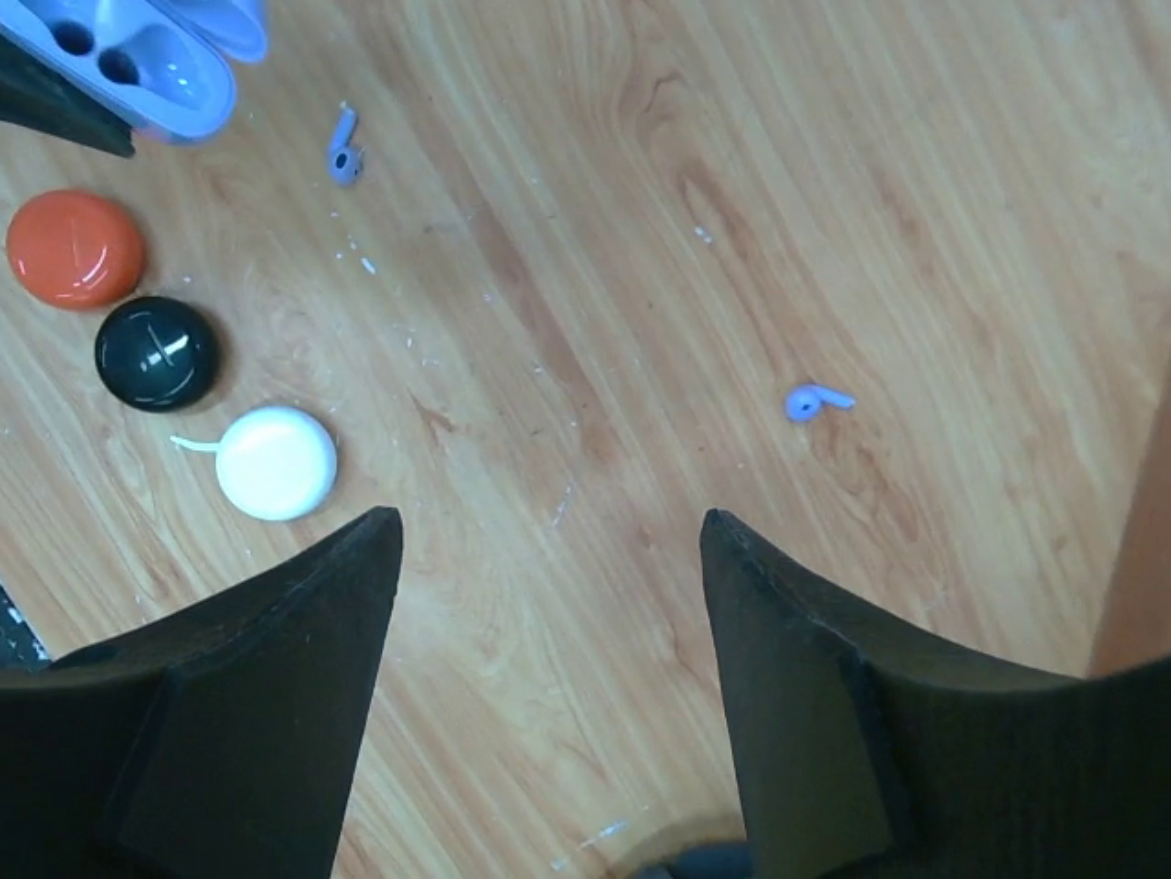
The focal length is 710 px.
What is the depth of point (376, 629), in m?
0.131
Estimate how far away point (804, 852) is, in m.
0.084
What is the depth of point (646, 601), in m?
0.339
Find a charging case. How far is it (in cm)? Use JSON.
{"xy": [149, 59], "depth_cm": 14.3}
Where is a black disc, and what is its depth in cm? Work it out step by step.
Pixel: (156, 352)
Edges: (157, 297), (157, 411)
Size in pixels = 411 - 297 = 114 px
Actual size ≈ 4.7 cm
Depth = focal length * actual size / size in pixels = 710 * 4.7 / 114 = 29.3 cm
